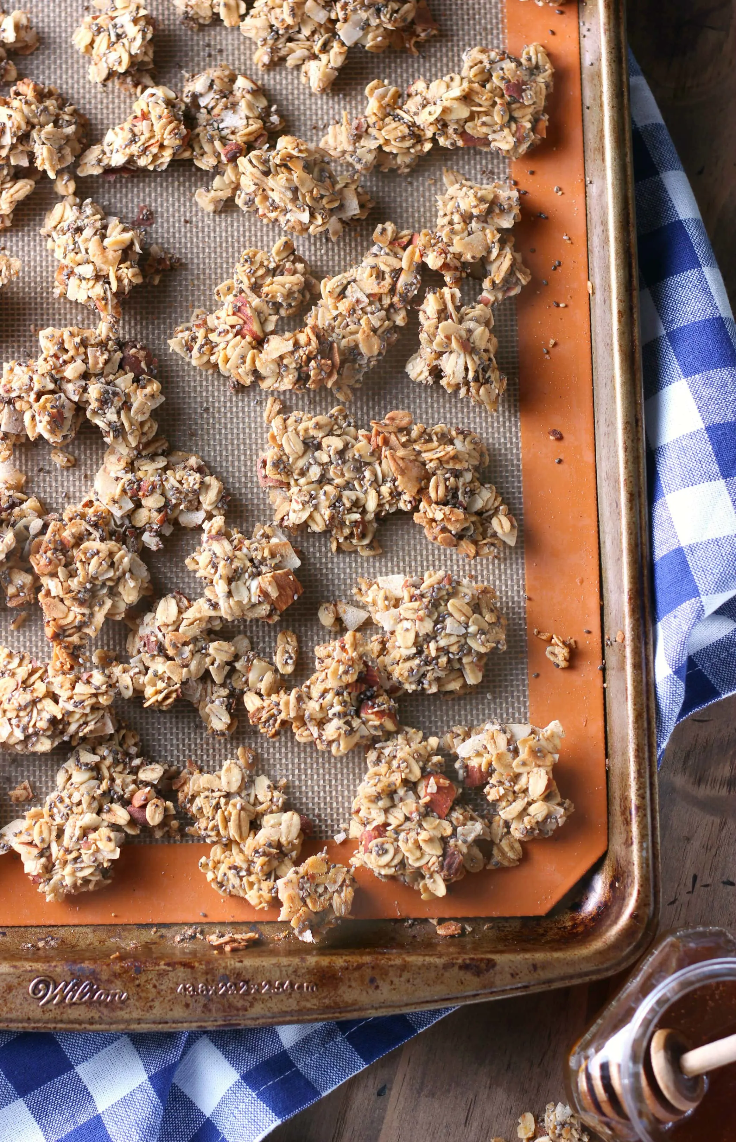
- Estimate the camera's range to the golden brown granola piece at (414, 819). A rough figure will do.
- 48 centimeters
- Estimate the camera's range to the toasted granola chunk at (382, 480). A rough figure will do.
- 49 centimeters
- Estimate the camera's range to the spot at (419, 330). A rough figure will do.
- 50 centimeters
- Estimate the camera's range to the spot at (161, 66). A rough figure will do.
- 51 centimeters
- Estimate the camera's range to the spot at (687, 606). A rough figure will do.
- 49 centimeters
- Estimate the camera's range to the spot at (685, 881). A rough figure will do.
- 52 centimeters
